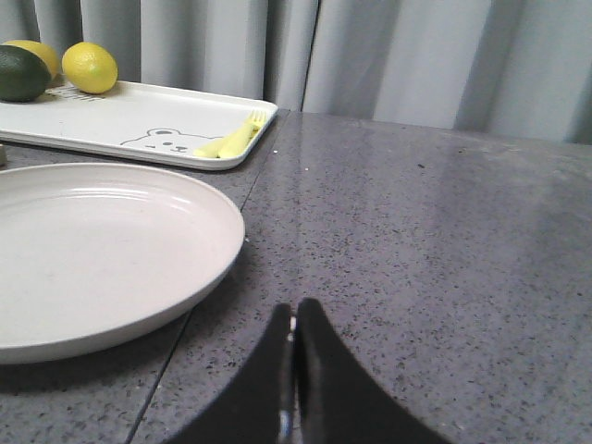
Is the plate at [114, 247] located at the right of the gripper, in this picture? no
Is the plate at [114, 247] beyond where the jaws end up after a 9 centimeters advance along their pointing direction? yes
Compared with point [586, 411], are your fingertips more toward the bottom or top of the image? top
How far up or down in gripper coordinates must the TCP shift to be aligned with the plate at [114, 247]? 5.1 centimeters down
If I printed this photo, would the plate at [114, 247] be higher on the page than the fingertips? yes
